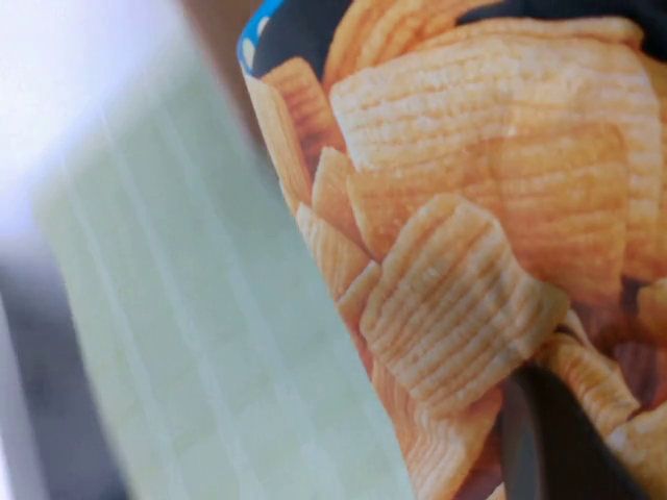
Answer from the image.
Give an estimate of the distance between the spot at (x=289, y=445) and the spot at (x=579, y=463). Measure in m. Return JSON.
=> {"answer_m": 0.354}
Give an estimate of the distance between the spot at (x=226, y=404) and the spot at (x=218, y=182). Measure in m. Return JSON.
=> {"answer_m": 0.173}
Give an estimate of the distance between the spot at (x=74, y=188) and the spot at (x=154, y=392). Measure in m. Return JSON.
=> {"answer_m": 0.206}
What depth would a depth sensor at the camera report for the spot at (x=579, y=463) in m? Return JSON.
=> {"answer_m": 0.080}
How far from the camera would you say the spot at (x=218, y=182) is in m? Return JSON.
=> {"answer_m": 0.497}
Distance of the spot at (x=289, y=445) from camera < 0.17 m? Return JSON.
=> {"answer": false}
